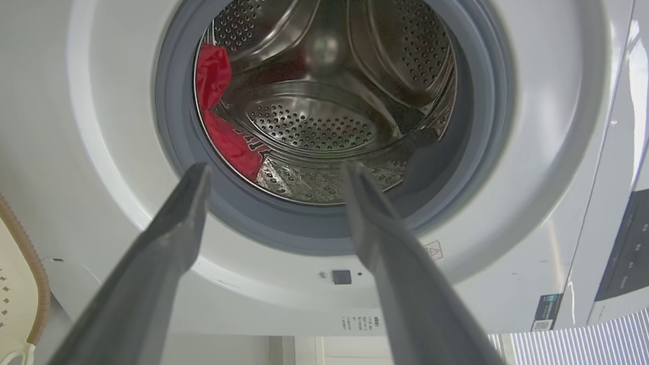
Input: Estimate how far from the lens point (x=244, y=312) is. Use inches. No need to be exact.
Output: about 18 in
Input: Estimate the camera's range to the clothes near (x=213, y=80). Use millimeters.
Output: about 489 mm
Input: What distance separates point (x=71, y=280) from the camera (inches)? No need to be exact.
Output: about 18 in
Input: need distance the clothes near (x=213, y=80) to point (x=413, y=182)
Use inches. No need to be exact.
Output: about 13 in
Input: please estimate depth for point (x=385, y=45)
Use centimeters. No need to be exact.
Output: about 64 cm
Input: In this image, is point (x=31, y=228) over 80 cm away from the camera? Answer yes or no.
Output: no
